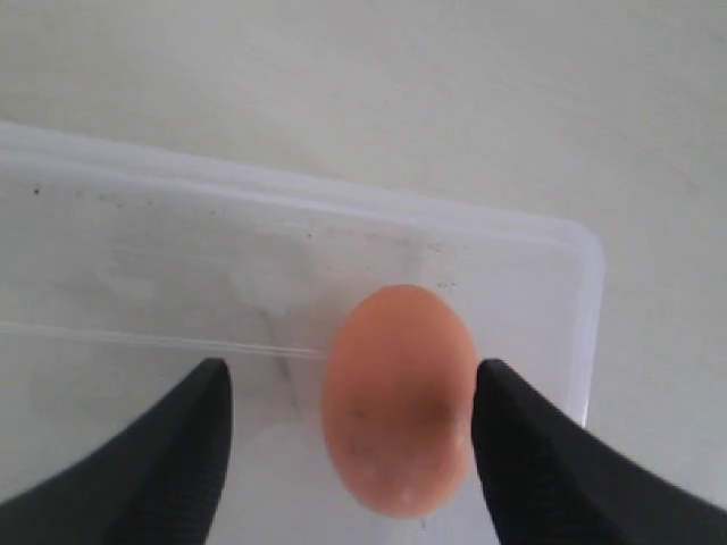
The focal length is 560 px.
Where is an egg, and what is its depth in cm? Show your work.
Position in the image: (399, 397)
Edges: (390, 516), (406, 285)
Span in pixels = √((406 − 390)² + (516 − 285)²) = 232 px
Physical span ≈ 5.6 cm
Depth = focal length × physical span ÷ span in pixels = 560 × 5.6 ÷ 232 = 13.5 cm
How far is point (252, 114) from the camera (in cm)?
16.5
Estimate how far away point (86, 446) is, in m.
0.152
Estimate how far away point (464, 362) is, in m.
0.140
